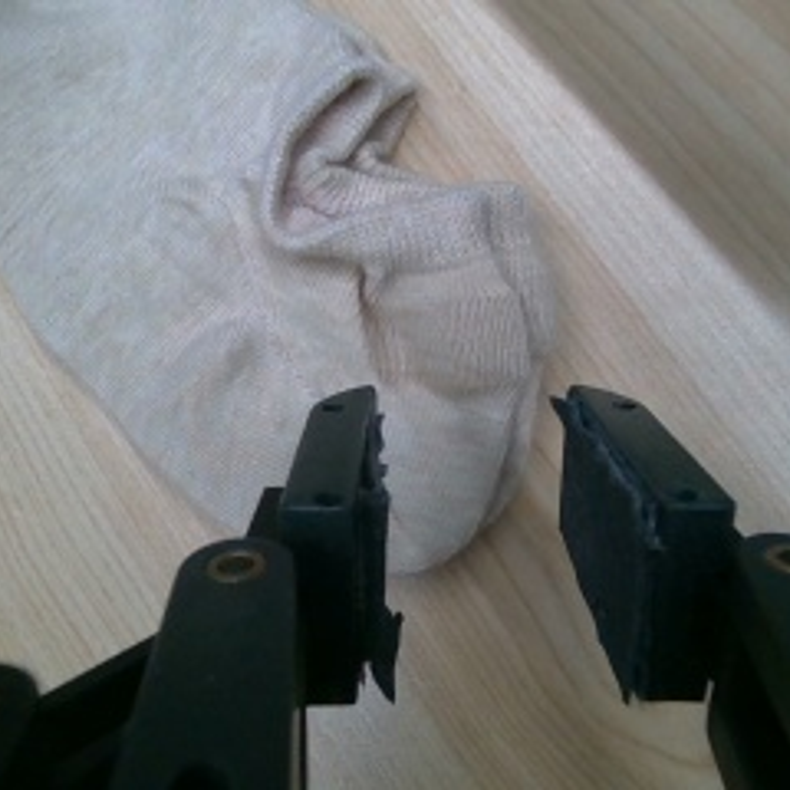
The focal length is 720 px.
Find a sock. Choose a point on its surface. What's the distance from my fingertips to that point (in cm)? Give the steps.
Where the fingertips would meet: pixel (466, 436), depth ≈ 11.2 cm
Sock: pixel (176, 248), depth ≈ 14.9 cm
Forward = object depth - fingertip depth = 14.9 - 11.2 = 3.7 cm
Right of the fingertips ≈ -5.8 cm
Down from the fingertips ≈ -3.7 cm
Distance = sqrt(forward^2 + right^2 + down^2) = sqrt(3.7^2 + (-5.8)^2 + (-3.7)^2) = 7.8 cm
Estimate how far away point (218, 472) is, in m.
0.142
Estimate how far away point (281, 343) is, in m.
0.143
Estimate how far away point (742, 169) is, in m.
0.135
